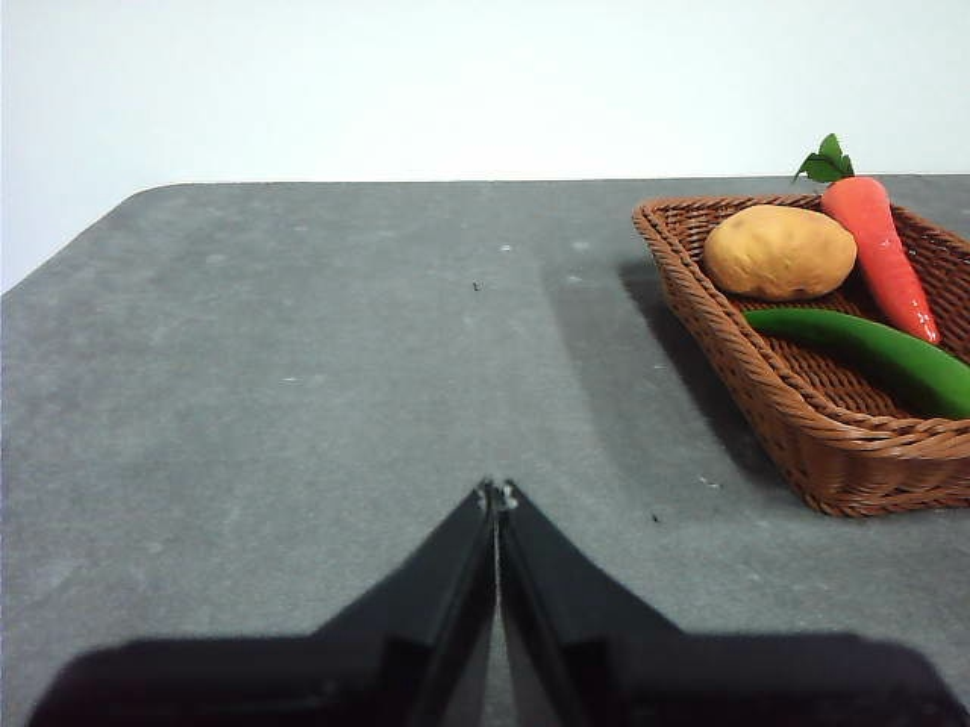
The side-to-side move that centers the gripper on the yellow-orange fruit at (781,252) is 7.0 inches to the right.
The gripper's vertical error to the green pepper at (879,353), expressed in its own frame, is 2.0 inches down.
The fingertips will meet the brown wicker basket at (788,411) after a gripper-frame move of 4.6 inches to the right, 1.7 inches down and 5.4 inches forward.
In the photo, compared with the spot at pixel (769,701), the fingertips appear higher.
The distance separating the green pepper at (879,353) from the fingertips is 12.1 inches.
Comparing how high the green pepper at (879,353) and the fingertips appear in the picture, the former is higher.
